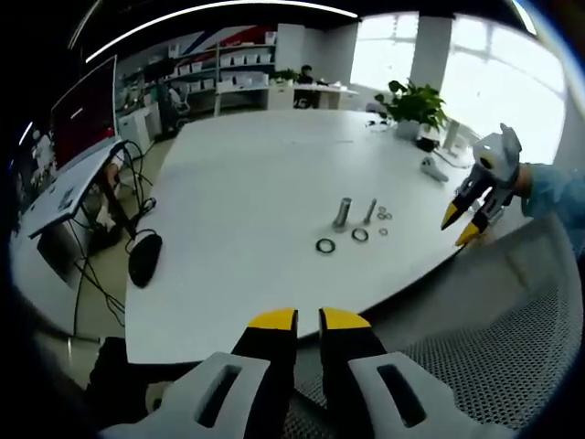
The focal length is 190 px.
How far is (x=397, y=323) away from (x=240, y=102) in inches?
210.10

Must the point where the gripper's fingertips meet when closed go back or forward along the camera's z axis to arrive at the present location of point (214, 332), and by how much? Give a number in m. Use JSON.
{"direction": "forward", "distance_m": 0.096}

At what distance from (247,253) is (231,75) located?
5.309 m

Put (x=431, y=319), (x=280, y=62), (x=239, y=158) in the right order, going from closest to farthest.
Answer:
(x=431, y=319) < (x=239, y=158) < (x=280, y=62)

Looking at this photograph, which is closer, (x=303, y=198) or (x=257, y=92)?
(x=303, y=198)

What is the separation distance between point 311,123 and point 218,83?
2.313m

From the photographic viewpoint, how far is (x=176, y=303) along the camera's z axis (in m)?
0.240

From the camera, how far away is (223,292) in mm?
267

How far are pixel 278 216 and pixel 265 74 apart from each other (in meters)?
3.268

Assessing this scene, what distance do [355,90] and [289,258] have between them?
14.504 feet

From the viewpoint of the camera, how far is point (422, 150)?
2.692ft

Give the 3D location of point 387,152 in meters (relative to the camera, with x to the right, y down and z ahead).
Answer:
(0.341, -0.291, 0.709)

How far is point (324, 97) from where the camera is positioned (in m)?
2.703

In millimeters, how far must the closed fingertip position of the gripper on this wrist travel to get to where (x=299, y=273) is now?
181

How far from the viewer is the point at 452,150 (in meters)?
0.965

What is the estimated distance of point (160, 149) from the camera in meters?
2.563

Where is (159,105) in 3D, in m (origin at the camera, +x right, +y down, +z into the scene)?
(-2.872, -2.331, 2.499)

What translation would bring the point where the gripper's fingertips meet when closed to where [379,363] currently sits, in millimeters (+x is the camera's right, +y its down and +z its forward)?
(30, 1, -71)

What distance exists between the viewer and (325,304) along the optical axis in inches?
10.58

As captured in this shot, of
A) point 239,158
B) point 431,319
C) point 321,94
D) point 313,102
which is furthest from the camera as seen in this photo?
point 313,102

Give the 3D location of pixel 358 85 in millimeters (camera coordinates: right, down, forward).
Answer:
(1162, -2920, 3247)

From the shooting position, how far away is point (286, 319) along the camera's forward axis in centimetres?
9.4

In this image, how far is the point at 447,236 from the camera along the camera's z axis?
1.263 feet

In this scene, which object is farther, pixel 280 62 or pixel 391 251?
pixel 280 62

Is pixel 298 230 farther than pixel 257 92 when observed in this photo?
No

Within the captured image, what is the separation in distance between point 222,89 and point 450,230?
3032mm

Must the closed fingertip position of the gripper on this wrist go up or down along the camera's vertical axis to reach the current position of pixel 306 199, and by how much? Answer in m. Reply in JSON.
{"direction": "up", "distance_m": 0.103}
